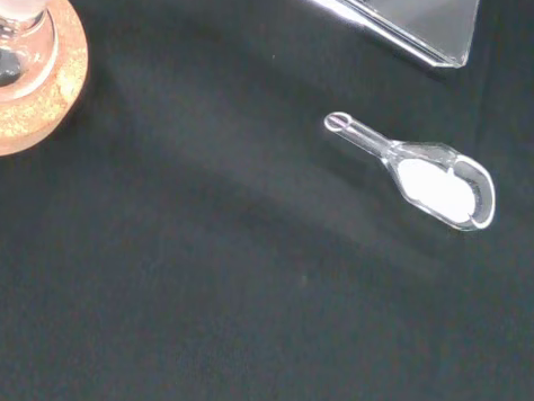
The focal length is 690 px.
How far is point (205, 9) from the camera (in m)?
0.354
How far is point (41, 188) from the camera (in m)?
0.297
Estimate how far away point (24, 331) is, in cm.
28.0
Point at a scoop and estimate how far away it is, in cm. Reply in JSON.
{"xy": [437, 178], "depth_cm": 37.2}
